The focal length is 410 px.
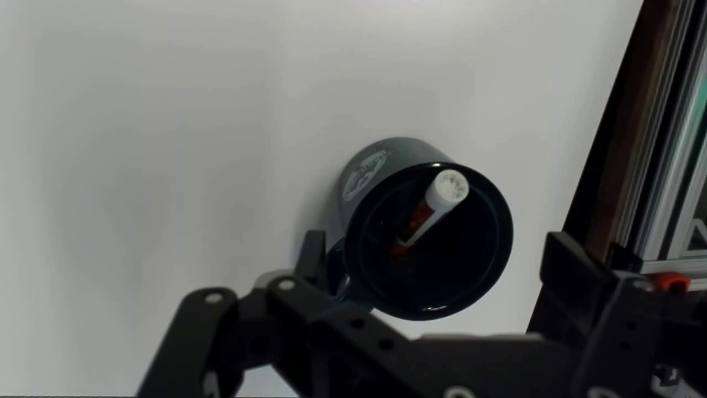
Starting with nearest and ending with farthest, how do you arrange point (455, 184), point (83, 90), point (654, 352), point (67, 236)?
point (654, 352) < point (455, 184) < point (83, 90) < point (67, 236)

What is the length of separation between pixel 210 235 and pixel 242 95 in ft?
0.352

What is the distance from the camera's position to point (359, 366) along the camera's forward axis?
0.269 ft

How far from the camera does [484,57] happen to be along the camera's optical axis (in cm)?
29.2

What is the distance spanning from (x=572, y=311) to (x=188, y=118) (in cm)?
25.1

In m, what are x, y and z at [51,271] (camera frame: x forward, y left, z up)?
(0.298, 0.224, -0.052)

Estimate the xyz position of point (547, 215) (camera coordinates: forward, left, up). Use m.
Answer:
(0.350, -0.165, -0.013)

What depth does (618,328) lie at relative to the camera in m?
0.091

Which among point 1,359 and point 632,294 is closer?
point 632,294

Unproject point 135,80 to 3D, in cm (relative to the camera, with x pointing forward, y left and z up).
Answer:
(26.3, 14.3, 7.8)

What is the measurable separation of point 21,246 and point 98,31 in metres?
0.163

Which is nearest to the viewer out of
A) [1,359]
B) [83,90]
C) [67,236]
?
[83,90]

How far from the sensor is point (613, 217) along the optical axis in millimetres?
397

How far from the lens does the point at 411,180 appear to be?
0.233m

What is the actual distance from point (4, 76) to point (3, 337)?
0.199m

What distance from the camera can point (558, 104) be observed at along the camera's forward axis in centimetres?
31.6

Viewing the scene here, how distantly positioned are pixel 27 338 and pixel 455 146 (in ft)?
1.189

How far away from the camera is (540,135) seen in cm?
32.2

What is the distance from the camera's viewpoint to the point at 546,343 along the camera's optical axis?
0.314 feet

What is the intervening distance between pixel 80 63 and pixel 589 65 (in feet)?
1.169

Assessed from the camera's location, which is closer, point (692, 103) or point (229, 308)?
point (229, 308)

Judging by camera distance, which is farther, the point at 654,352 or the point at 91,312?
the point at 91,312

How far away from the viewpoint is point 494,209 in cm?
24.4
